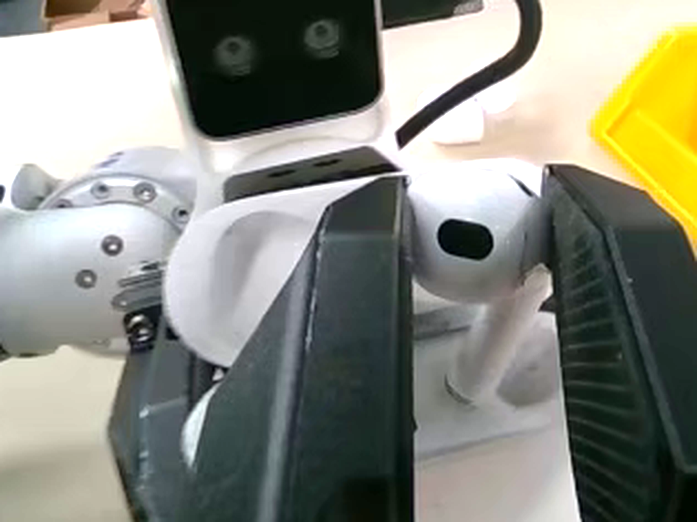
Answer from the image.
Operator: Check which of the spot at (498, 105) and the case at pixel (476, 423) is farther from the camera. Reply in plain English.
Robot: That's the spot at (498, 105).
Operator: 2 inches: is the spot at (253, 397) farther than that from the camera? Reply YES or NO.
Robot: YES
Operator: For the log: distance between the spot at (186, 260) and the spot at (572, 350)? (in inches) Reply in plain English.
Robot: Somewhere around 3.6 inches.
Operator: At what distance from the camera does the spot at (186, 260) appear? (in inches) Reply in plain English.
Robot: 6.2 inches or so.
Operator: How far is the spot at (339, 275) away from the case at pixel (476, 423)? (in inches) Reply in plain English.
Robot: About 2.3 inches apart.
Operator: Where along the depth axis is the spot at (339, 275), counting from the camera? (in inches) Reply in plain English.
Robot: Around 3.0 inches.
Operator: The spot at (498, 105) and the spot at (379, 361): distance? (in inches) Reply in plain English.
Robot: Best guess: 16.9 inches.
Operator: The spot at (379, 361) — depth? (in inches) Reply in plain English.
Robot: Its depth is about 2.6 inches.
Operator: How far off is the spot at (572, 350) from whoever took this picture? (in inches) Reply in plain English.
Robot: Maybe 3.1 inches.
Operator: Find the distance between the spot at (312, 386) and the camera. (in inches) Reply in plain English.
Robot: Somewhere near 2.6 inches.
